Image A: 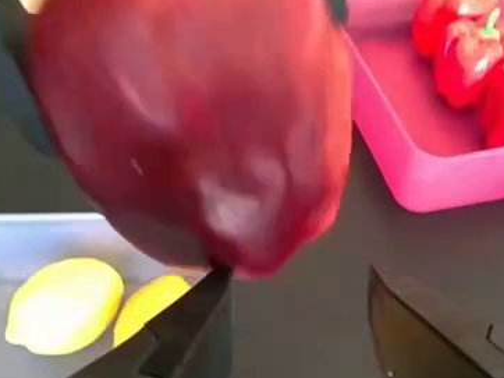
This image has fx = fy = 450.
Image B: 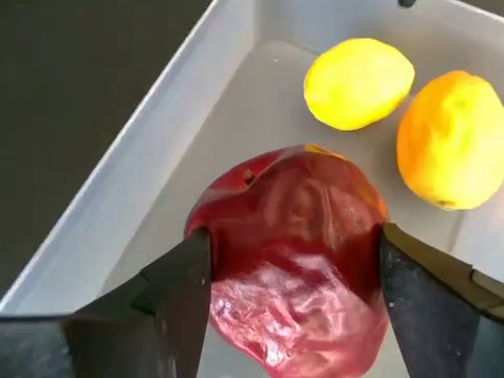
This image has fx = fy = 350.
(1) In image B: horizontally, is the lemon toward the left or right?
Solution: Right
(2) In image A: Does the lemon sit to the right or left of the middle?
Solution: Left
